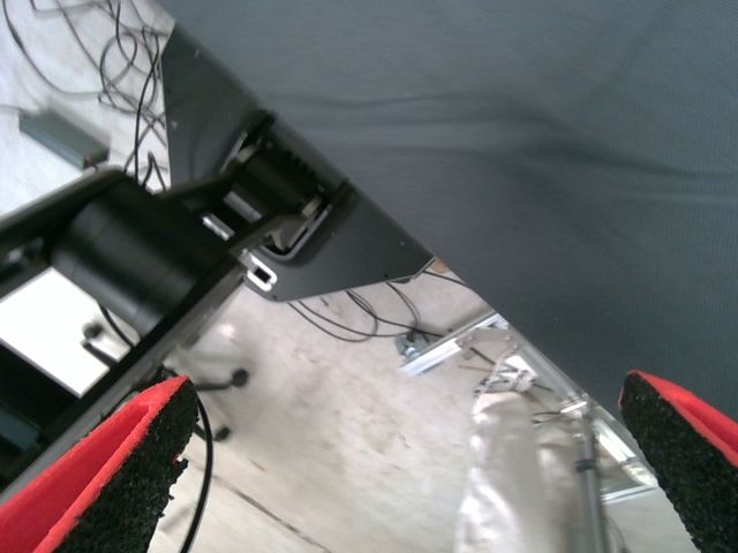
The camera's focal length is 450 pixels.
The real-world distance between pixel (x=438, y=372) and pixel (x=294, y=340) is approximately 2 ft.
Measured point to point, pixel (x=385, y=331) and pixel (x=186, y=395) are 5 ft apart.
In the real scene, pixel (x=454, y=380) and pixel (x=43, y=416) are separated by 4 ft, point to point.
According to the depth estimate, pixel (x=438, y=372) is 5 ft from the camera.
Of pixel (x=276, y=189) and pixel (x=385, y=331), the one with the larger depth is pixel (x=385, y=331).
